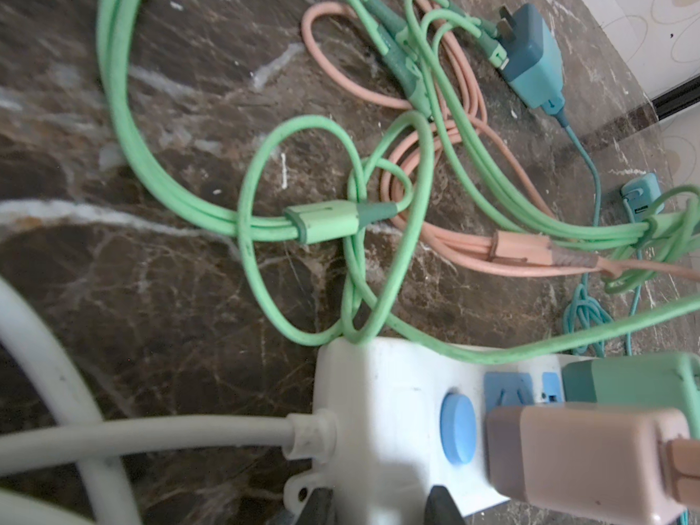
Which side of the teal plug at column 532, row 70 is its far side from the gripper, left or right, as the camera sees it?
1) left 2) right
2)
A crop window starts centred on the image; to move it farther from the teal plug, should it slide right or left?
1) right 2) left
2)
